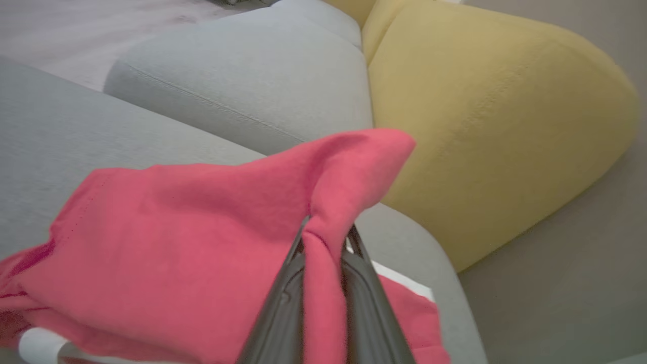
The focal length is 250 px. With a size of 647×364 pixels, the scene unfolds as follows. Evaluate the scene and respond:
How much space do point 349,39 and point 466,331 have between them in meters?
1.515

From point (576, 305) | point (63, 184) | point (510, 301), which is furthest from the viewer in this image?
point (510, 301)

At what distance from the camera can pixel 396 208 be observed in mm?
513

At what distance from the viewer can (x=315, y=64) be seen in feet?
2.374

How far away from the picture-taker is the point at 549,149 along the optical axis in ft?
1.235

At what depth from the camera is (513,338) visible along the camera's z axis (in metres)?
0.479

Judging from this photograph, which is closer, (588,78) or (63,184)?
(63,184)

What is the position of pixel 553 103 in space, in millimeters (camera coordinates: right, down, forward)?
(327, -141, 341)

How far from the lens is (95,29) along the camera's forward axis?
1053 millimetres

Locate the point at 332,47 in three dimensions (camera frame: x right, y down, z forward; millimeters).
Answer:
(34, -616, 982)

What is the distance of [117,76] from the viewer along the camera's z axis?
0.422 meters

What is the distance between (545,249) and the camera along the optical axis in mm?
483

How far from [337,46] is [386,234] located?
974mm

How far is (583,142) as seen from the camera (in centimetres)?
36.6

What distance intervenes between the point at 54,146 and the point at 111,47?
119.9 centimetres

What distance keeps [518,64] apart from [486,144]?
117mm

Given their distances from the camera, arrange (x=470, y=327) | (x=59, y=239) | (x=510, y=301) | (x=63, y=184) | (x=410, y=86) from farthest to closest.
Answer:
(x=410, y=86)
(x=510, y=301)
(x=470, y=327)
(x=63, y=184)
(x=59, y=239)

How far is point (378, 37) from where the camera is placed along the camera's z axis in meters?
1.301

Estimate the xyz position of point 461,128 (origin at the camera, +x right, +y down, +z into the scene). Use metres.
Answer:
(0.223, -0.120, 0.399)

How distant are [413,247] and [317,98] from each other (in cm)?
40.3

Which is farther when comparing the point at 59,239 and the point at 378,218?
the point at 378,218

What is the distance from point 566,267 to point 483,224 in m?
0.157

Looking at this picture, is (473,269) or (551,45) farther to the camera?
(473,269)
